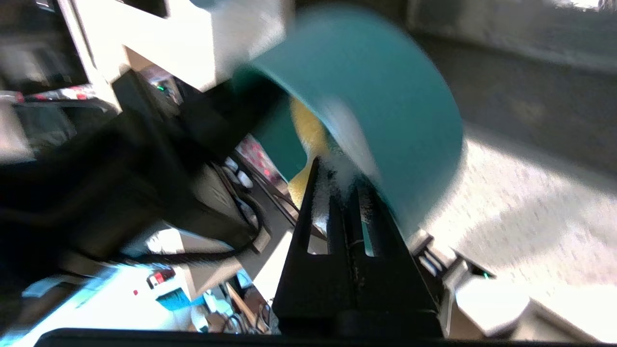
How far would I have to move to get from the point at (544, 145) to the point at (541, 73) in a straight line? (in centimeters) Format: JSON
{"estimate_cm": 14.1}
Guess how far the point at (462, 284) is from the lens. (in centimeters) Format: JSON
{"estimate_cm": 104.7}
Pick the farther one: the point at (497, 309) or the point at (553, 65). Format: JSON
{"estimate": "point at (497, 309)"}
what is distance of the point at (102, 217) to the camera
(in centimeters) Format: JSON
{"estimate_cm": 14.7}
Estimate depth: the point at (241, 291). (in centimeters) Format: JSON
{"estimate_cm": 189.0}
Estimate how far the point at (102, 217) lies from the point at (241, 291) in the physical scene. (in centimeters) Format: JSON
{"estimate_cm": 190.0}
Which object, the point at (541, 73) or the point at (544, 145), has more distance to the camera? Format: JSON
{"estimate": "point at (541, 73)"}
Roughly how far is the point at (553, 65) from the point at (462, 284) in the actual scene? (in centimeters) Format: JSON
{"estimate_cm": 91.0}
